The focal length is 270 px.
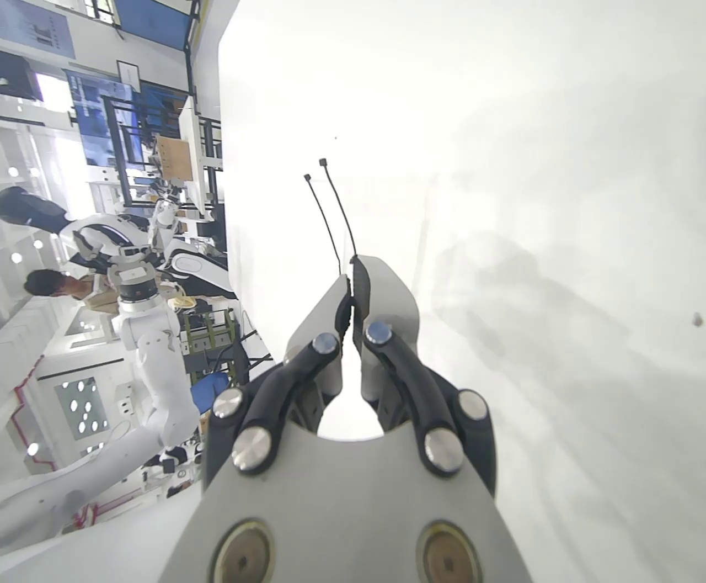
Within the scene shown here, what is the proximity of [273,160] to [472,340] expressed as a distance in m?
0.35

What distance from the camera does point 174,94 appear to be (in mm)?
3903

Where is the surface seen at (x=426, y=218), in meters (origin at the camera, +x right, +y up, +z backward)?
(0.044, 0.038, -0.160)

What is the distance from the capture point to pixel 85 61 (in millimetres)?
3398

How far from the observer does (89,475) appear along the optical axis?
503 mm

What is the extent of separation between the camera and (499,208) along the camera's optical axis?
0.407ft

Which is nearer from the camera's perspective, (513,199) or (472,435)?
(472,435)

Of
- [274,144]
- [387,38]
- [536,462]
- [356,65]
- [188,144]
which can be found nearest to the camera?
[536,462]

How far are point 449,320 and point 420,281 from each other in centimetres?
3.2

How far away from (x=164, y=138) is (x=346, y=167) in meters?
1.85

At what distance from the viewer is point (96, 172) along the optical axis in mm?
4015

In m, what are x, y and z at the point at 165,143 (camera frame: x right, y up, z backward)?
(-1.160, 0.811, -1.477)

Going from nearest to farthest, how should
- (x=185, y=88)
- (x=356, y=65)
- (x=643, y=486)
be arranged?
(x=643, y=486) → (x=356, y=65) → (x=185, y=88)

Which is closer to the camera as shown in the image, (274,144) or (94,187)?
(274,144)

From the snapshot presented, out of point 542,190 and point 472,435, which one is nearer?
point 472,435

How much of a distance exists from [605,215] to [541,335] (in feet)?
0.18

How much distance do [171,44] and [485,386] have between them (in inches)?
229.14

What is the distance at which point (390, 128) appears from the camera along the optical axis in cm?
17.5

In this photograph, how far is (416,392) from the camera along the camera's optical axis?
6.8 centimetres

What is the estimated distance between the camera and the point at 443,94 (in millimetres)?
141

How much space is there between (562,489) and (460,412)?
102 mm

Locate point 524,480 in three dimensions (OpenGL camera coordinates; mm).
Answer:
(86, -104, -127)

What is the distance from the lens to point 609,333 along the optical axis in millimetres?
97
